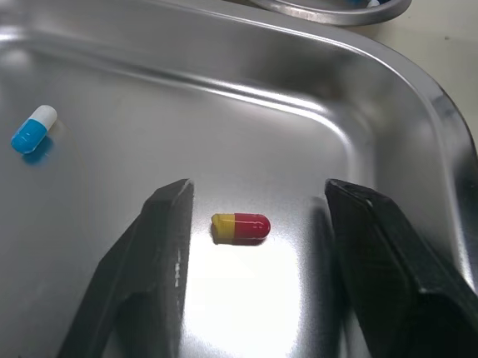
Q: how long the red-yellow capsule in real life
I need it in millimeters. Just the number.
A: 17
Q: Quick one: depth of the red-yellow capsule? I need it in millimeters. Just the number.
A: 97
